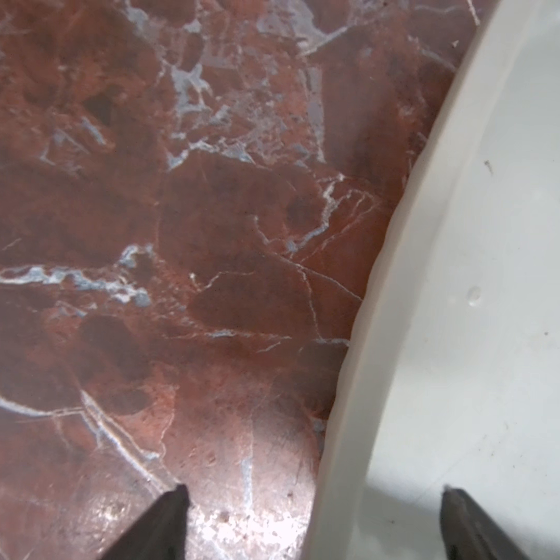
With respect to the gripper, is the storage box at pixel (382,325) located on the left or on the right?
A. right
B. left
A.

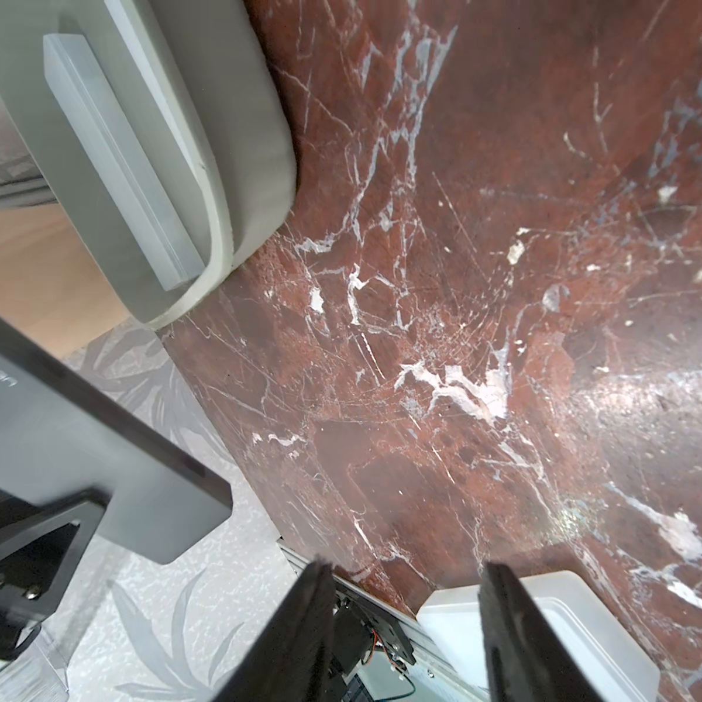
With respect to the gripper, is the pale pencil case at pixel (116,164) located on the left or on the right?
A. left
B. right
A.

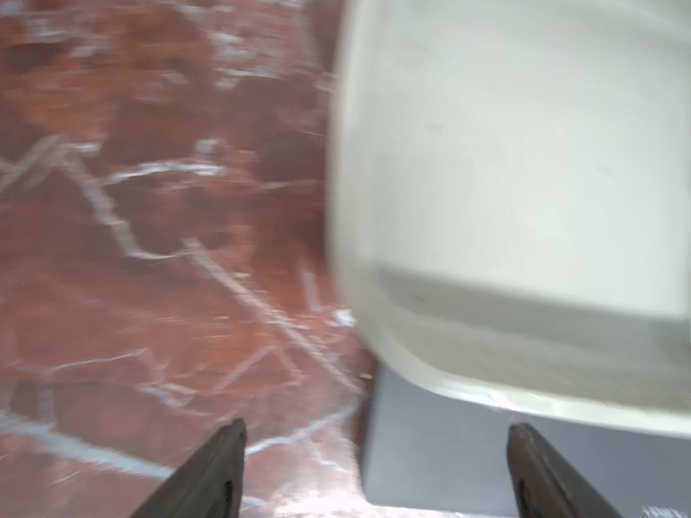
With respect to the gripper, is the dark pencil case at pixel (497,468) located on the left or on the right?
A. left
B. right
B.

